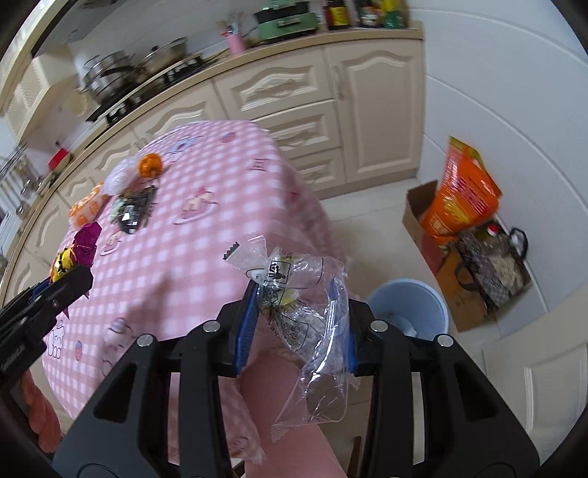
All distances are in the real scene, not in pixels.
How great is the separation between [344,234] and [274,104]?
0.63 m

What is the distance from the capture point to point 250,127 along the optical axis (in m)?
0.32

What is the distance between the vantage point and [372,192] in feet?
3.71

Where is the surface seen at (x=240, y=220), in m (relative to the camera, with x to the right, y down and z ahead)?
(-0.047, -0.005, 0.190)

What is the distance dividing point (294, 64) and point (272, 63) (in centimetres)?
7.5

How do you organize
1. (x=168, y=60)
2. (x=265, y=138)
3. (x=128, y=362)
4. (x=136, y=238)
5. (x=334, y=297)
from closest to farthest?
(x=128, y=362) → (x=334, y=297) → (x=136, y=238) → (x=265, y=138) → (x=168, y=60)

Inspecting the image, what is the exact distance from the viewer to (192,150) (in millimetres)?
328

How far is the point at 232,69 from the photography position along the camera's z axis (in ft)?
2.06

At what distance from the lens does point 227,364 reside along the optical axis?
0.208ft

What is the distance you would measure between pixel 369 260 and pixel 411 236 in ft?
0.72

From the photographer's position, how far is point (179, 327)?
137 mm

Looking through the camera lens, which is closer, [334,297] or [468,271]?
[334,297]

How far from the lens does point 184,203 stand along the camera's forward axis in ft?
0.76

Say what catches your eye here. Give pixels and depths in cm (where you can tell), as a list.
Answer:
- cardboard box [464,297]: 55.8 cm
- clear printed plastic bag [305,316]
- orange bag [463,199]: 62.7 cm
- light blue bin [412,309]: 63.3 cm
- dark handbag [493,265]

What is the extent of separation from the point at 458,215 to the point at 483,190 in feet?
0.45

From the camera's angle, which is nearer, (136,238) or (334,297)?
(334,297)

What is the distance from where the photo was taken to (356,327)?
80 millimetres

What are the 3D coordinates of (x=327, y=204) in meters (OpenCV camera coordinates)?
(0.164, -0.112, 1.155)
